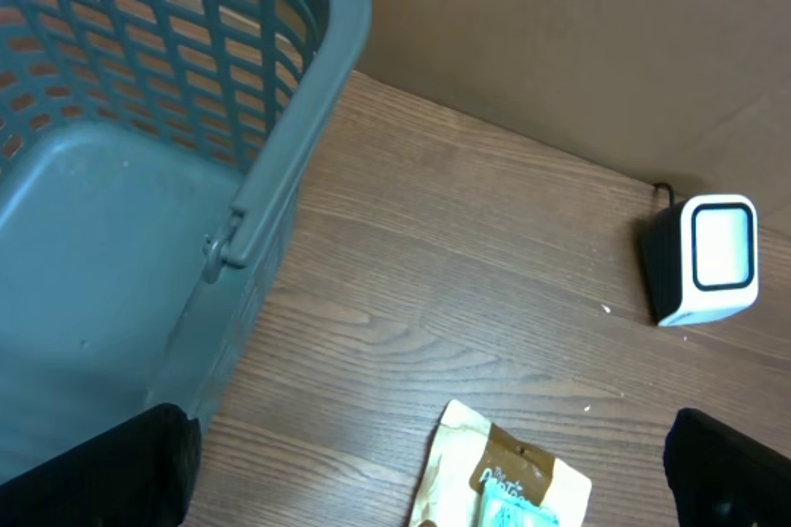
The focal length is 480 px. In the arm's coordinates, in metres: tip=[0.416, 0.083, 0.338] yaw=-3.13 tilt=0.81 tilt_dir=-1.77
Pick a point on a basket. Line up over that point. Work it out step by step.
Basket: pixel (141, 109)
Where the gripper would land: (334, 427)
Offset right in the picture ~ -0.178 m
Offset up in the picture ~ 0.246 m
Picture right, in the arm's axes = (cos(yaw), sin(yaw)) = (cos(-3.13), sin(-3.13)) = (-1.000, -0.012)
Picture up, in the arm's axes = (-sin(yaw), cos(yaw)) = (0.012, -1.000)
Move = offset right * picture right + offset up * picture up = -0.178 * (-1.000, -0.012) + 0.246 * (0.012, -1.000) = (0.181, -0.244) m
Target = tip + move = (0.416, 0.083) + (0.181, -0.244) = (0.597, -0.161) m
Length of the move = sqrt(0.181**2 + (-0.244)**2) = 0.304 m
Lined up to begin with (within 0.02 m)? 0.304 >= 0.02, so no
